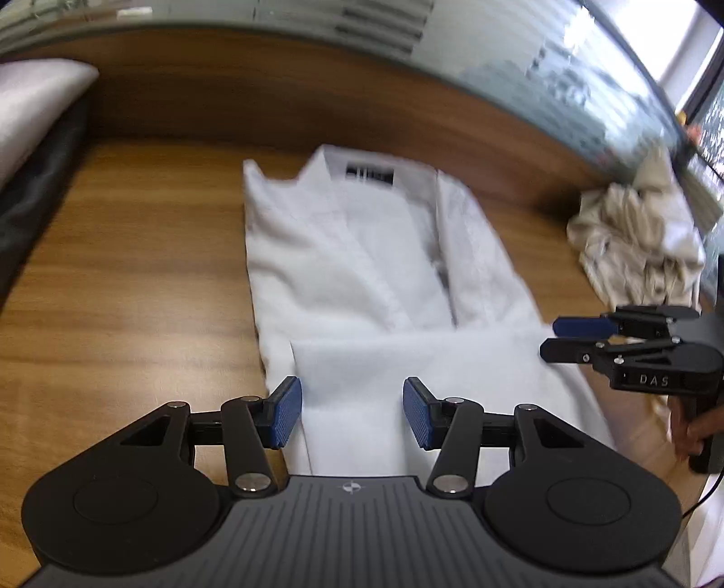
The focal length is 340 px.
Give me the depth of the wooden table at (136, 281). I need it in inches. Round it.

8

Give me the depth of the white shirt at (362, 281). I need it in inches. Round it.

9

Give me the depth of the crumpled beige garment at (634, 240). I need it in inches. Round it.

17

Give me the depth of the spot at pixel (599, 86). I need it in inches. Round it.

13

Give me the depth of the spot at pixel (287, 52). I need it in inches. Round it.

10

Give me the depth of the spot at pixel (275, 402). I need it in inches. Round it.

4

